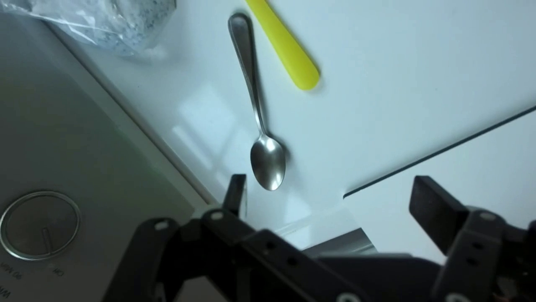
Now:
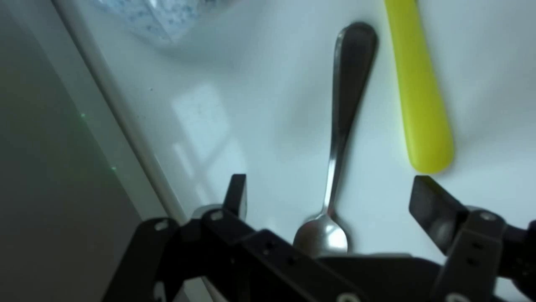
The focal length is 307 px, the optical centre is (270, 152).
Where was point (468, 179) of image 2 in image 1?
[335, 86]
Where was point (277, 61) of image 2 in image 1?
[201, 48]
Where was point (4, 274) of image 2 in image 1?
[88, 199]
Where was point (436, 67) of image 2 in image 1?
[287, 25]
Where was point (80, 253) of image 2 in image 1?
[124, 188]
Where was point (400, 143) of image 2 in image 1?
[287, 76]
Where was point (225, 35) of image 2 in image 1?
[168, 42]
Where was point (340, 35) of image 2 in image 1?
[229, 23]
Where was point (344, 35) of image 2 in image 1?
[231, 22]
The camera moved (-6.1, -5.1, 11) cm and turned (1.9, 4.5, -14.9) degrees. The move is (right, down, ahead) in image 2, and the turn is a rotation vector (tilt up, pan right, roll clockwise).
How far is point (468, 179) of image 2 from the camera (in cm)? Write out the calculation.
Match in image 1: (335, 86)
Lens distortion: small
Without the rotation = (335, 86) rotated by (-1.9, -4.5, 14.9) degrees = (323, 113)
Disparity in x = 323 − 468 = -145 px
Pixels from centre = 323 − 270 = 53 px
Depth = (focal length × move right − pixels from centre × move ahead) ÷ disparity = (307 × (-6.1) − 53 × 11) ÷ (-145) = (-1872.7 − 583) ÷ (-145) = -2455.7 ÷ (-145) = 16.9 cm
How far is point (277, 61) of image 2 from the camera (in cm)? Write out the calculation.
Match in image 1: (201, 48)
Lens distortion: small
Without the rotation = (201, 48) rotated by (-1.9, -4.5, 14.9) degrees = (205, 40)
Disparity in x = 205 − 277 = -72 px
Pixels from centre = 205 − 270 = -65 px
Depth = (focal length × move right − pixels from centre × move ahead) ÷ disparity = (307 × (-6.1) − (-65) × 11) ÷ (-72) = (-1872.7 − (-715)) ÷ (-72) = -1157.7 ÷ (-72) = 16.1 cm
